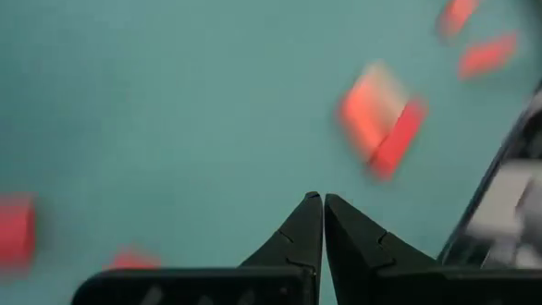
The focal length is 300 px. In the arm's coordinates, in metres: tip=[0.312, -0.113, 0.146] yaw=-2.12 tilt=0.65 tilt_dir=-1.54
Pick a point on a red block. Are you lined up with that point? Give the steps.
Red block: at (15, 204)
Going straight down, the gripper lands at: (212, 177)
Offset right in the picture ≈ -0.115 m
Offset up in the picture ≈ -0.011 m
Picture right, in the arm's axes = (cos(yaw), sin(yaw)) = (cos(-2.12), sin(-2.12)) = (-0.522, -0.853)
Picture up, in the arm's axes = (-sin(yaw), cos(yaw)) = (0.853, -0.522)
Move = offset right × picture right + offset up × picture up = -0.115 × (-0.522, -0.853) + (-0.011) × (0.853, -0.522) = (0.051, 0.104) m
New position = tip + move = (0.312, -0.113) + (0.051, 0.104) = (0.363, -0.009) m
Distance to move = √(0.051² + 0.104²) = 0.116 m
Lined up (within 0.02 m)? 0.116 ≥ 0.02, so no
